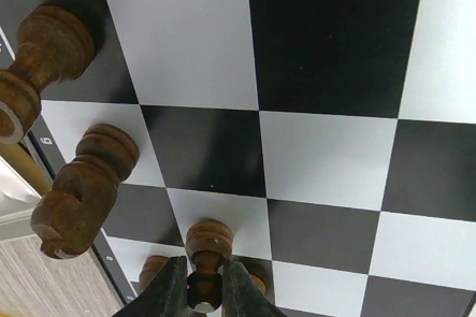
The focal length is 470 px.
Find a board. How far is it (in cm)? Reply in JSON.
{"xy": [389, 105], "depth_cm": 10.1}
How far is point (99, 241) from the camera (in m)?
0.182
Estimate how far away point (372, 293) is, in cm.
15.8
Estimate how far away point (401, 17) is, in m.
0.086
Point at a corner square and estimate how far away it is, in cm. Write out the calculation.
Location: (332, 41)
Endpoints: (254, 46), (409, 46)
Size in pixels = 409 - 254 = 155 px
Real size ≈ 3.1 cm
Depth = focal length * real size / size in pixels = 470 * 3.1 / 155 = 9.4 cm
